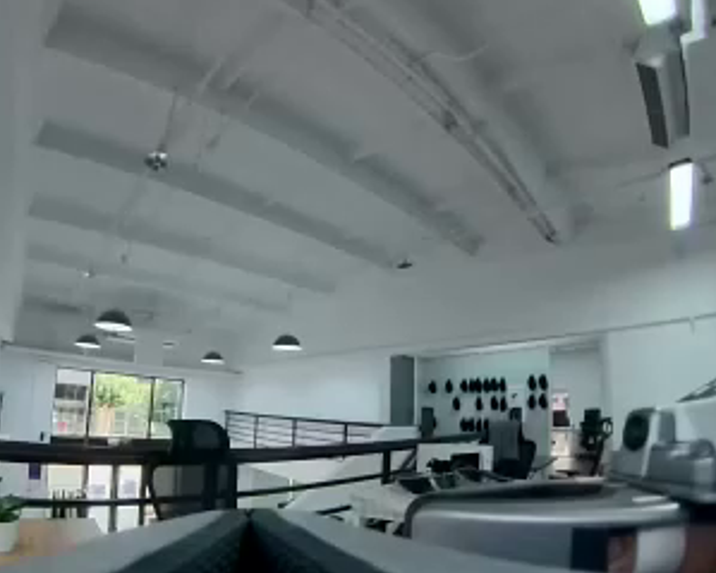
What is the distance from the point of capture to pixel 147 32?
2049 mm

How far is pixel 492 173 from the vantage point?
3.655 m

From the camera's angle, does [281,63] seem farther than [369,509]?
Yes

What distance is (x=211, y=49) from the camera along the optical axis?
231.8 centimetres

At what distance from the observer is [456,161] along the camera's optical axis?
388.0 centimetres

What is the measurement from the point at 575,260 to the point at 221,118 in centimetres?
504.7

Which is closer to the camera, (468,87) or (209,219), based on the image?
(468,87)

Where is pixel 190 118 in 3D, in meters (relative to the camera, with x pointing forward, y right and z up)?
(3.001, -1.454, 1.612)

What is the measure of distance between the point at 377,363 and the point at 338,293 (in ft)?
5.072

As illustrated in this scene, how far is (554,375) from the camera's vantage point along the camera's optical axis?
21.383ft

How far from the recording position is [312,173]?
4.137m

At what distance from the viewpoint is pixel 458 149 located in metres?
3.694

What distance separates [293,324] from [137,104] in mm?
5326

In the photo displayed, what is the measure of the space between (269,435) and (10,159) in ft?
20.070

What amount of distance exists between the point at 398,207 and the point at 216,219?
7.830 ft

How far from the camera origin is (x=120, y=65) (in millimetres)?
2065

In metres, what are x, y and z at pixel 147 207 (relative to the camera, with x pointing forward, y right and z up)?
(4.192, -2.685, 1.127)

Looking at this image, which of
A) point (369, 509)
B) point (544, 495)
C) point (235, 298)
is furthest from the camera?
point (235, 298)

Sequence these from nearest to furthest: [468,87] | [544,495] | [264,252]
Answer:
1. [544,495]
2. [468,87]
3. [264,252]

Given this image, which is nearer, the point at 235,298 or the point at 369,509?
the point at 369,509

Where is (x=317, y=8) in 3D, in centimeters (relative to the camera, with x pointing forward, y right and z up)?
(195.7, -14.5, 167.3)

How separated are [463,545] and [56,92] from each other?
12.576 ft

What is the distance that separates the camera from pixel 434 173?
4.125m
